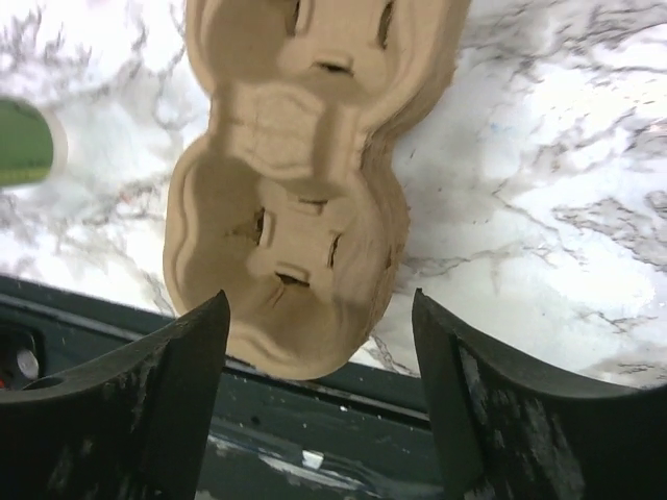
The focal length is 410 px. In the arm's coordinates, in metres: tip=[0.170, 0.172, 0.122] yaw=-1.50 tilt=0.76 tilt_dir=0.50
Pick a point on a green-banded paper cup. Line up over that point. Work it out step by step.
Green-banded paper cup: at (33, 140)
Spot straight below the gripper: (344, 288)
Error right in the image ≈ -0.266 m
Error up in the image ≈ 0.075 m
Image right, in the arm's axes = (cos(yaw), sin(yaw)) = (cos(-1.50), sin(-1.50)) = (0.071, -0.997)
Image up, in the arm's axes = (-sin(yaw), cos(yaw)) = (0.997, 0.071)
Move = error right × image right + error up × image up = -0.266 × (0.071, -0.997) + 0.075 × (0.997, 0.071) = (0.056, 0.271) m
Goal = tip + move = (0.170, 0.172) + (0.056, 0.271) = (0.226, 0.443) m
Length of the move = √(0.056² + 0.271²) = 0.277 m
Lined up before the move (within 0.02 m)? 0.277 ≥ 0.02, so no
